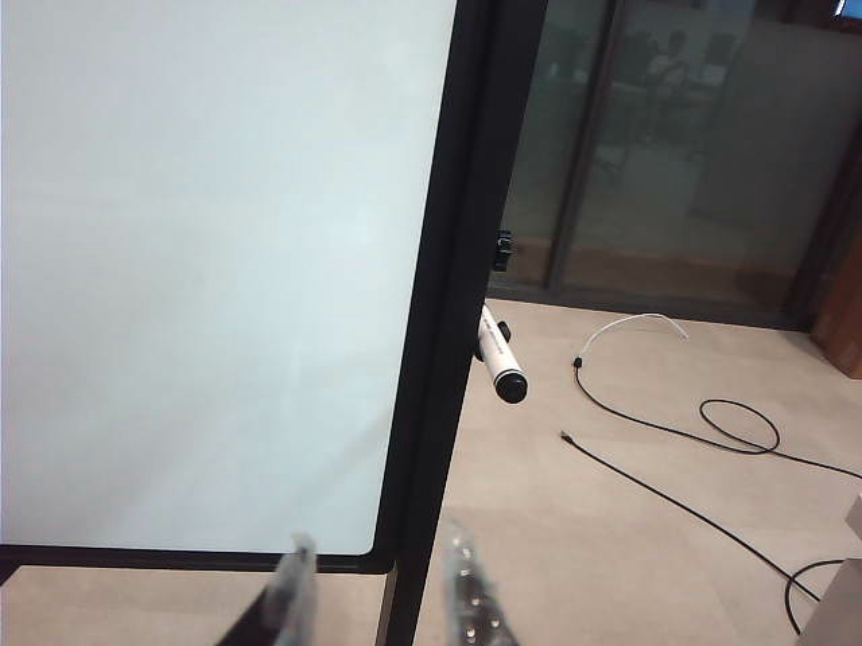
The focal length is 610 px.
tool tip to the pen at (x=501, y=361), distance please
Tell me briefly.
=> The pen at (x=501, y=361) sits 20.2 cm from the gripper's fingertips.
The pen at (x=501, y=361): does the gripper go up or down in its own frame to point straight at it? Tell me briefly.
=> Move the gripper down.
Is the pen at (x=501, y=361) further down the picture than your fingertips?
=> No.
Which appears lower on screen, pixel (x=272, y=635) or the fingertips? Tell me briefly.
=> Pixel (x=272, y=635) is lower in the picture.
